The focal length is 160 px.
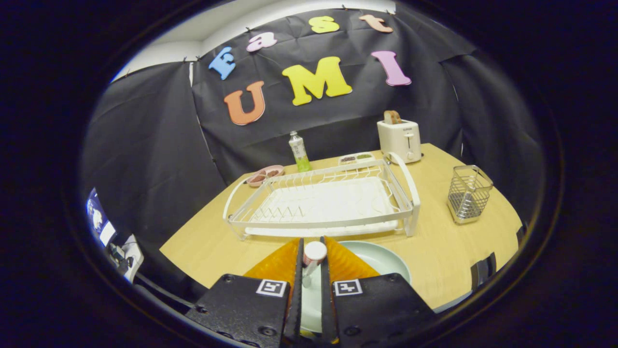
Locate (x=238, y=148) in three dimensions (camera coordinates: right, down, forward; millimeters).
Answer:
(-510, -225, 952)

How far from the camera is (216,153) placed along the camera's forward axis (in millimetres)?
964

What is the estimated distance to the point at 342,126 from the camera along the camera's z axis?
31.58 inches

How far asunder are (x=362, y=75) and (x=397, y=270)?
959 millimetres

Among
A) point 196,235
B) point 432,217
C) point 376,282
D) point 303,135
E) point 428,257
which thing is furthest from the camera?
point 303,135

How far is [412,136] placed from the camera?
0.444 metres

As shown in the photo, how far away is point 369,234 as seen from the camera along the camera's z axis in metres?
0.277

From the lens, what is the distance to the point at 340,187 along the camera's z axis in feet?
1.557

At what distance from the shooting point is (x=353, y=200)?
397mm

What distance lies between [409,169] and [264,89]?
908mm

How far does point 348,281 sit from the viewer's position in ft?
0.214

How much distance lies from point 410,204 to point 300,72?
92.1 centimetres

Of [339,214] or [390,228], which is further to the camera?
[339,214]

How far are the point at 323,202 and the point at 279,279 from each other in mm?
349

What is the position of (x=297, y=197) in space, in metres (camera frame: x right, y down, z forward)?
(-0.050, 0.070, 0.473)

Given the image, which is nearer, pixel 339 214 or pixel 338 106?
pixel 339 214

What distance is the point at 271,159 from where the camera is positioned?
37.66 inches

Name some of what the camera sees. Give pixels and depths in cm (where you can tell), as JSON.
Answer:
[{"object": "pink divided dish", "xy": [264, 176]}, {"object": "white toaster", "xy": [400, 139], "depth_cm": 46.9}, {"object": "pale green plate", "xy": [381, 258], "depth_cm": 20.6}, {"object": "spoon", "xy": [314, 252]}, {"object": "green-labelled bottle", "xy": [300, 152], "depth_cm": 63.8}, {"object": "metal wire basket", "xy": [467, 193]}]
